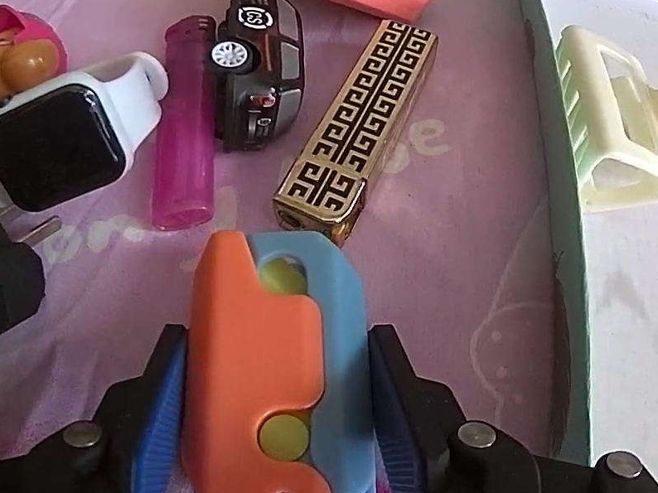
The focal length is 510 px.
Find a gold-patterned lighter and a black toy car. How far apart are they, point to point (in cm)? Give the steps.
Gold-patterned lighter: at (321, 194), depth ≈ 13.3 cm
Black toy car: at (256, 60), depth ≈ 13.9 cm
Offset in the image plane ≈ 4.2 cm
Depth offset = 13.9 − 13.3 = 0.6 cm
Straight-line distance = √(offset in the image plane² + depth offset²) = √(4.2² + 0.6²) = 4.2 cm
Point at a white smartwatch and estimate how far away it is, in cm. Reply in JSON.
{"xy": [58, 142], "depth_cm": 12.5}
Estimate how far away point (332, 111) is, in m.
0.146
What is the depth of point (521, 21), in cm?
18.0
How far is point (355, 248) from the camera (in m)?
0.138
